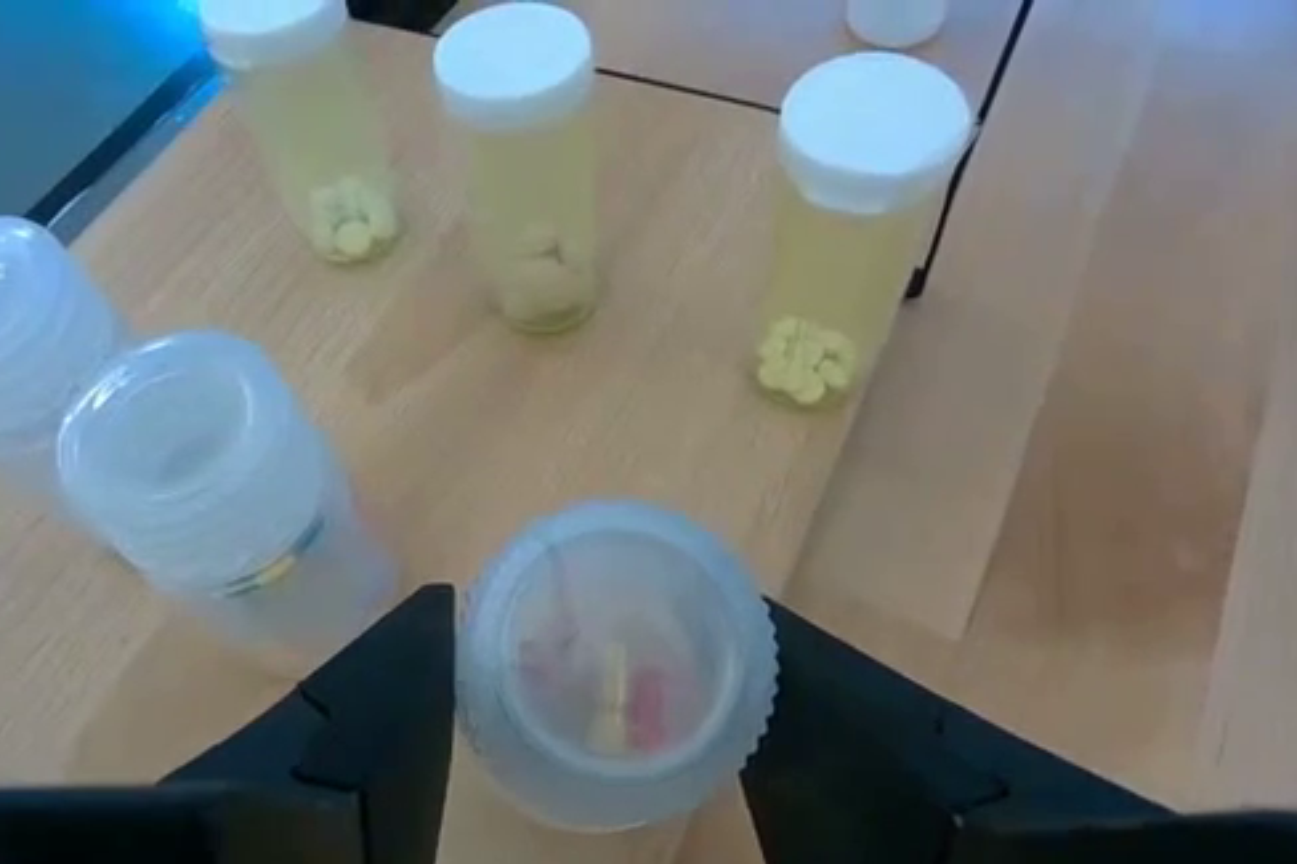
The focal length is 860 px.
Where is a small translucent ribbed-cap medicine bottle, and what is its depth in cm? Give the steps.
Pixel: (205, 482)
Endpoints: (139, 570), (322, 433)
Size in pixels = √((322 − 139)² + (570 − 433)²) = 229 px
Real size ≈ 3.1 cm
Depth = focal length × real size ÷ size in pixels = 860 × 3.1 ÷ 229 = 11.6 cm
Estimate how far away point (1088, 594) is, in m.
0.195
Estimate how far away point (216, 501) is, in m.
0.111
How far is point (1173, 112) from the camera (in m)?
0.267
